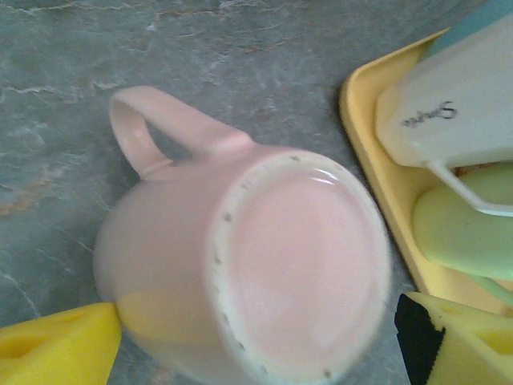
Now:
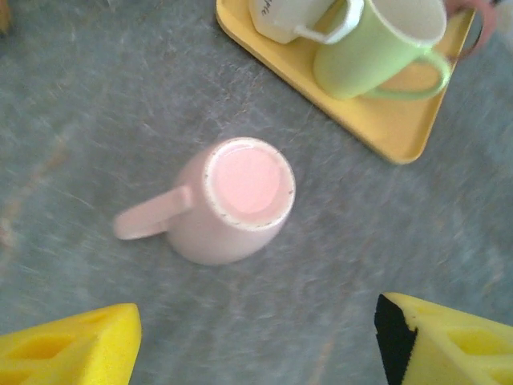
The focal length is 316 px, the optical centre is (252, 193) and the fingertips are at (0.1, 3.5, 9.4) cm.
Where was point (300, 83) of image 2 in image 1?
[396, 216]
